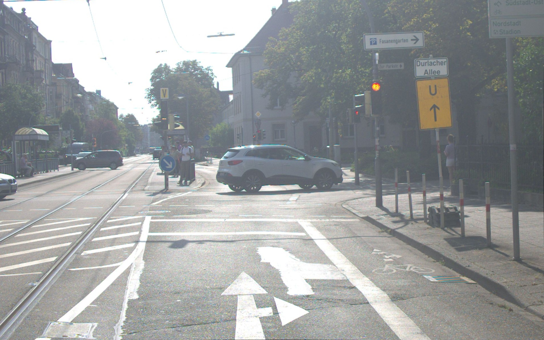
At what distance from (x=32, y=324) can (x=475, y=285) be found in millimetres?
5262

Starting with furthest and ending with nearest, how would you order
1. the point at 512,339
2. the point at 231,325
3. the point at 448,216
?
the point at 448,216, the point at 231,325, the point at 512,339

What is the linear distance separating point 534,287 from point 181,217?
1198cm

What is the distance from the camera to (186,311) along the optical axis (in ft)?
30.8

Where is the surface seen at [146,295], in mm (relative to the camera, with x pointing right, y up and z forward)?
(-1331, -1373, 10402)

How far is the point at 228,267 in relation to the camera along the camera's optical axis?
12644mm

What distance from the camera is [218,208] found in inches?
964

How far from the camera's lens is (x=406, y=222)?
18588 mm

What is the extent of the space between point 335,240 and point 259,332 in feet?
26.9

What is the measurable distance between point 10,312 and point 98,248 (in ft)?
18.8

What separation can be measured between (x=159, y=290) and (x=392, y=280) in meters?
2.82

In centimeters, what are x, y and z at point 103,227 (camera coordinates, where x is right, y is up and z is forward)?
(-333, -121, 1944)

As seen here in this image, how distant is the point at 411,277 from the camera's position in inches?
468

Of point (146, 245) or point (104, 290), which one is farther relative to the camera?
point (146, 245)

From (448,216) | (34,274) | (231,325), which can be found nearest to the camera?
(231,325)

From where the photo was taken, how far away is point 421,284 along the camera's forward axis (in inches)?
438

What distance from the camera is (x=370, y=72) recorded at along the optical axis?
42.6 meters

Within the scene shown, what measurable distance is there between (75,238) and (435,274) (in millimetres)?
6979

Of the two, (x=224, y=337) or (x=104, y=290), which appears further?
(x=104, y=290)

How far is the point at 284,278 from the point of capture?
37.6 feet

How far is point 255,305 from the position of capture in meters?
9.57

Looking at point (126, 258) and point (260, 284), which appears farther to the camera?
point (126, 258)

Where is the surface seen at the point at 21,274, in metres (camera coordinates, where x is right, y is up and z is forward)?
(-3.05, -1.32, 11.90)
